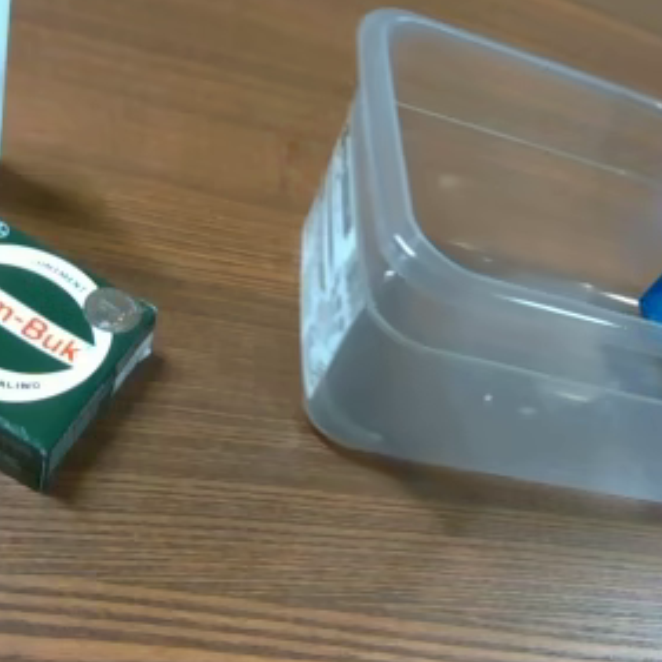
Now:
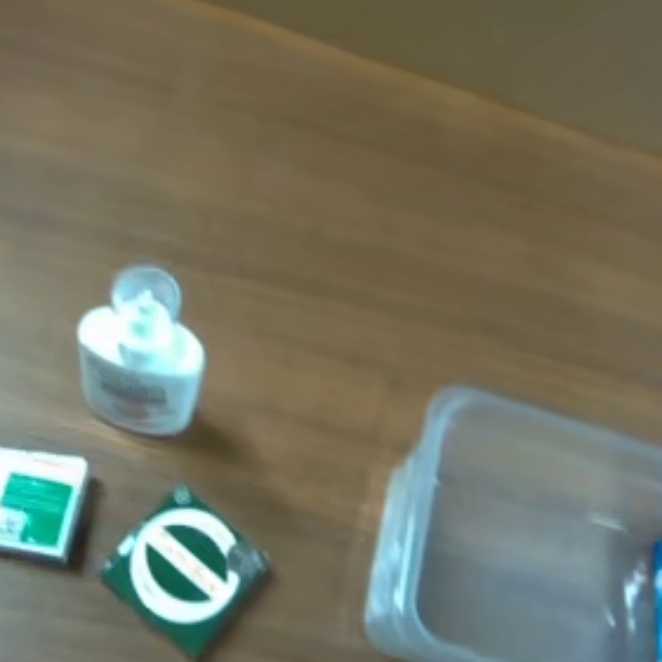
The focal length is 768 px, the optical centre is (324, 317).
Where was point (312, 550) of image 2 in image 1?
[218, 329]
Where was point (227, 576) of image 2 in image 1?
[90, 334]
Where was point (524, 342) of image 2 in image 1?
hidden
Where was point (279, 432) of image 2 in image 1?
[141, 190]
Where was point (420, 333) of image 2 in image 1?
[311, 99]
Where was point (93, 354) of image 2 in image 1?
out of view
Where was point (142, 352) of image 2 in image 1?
out of view
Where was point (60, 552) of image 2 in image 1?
out of view
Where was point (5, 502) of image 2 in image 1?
out of view
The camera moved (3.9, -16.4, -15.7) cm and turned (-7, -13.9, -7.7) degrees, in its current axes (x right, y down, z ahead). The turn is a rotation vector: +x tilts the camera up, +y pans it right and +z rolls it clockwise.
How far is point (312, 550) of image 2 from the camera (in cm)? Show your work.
In image 1: (218, 329)
Lens distortion: small
Corrected for the turn = (218, 329) rotated by (7, 13.9, 7.7) degrees = (411, 233)
Shift in y = 233 − 550 = -317 px
Pixels from centre = 233 − 317 = -84 px
Depth = (focal length × move down − pixels from centre × move ahead) / shift = (768 × (-16.4) − (-84) × (-15.7)) / (-317) = (-12595.2 − 1318.8) / (-317) = -13914 / (-317) = 43.9 cm
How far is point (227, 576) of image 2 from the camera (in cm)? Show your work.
In image 1: (90, 334)
Lens distortion: small
Corrected for the turn = (90, 334) rotated by (7, 13.9, 7.7) degrees = (288, 223)
Shift in y = 223 − 576 = -353 px
Pixels from centre = 223 − 317 = -94 px
Depth = (focal length × move down − pixels from centre × move ahead) / shift = (768 × (-16.4) − (-94) × (-15.7)) / (-353) = (-12595.2 − 1475.8) / (-353) = -14071 / (-353) = 39.9 cm
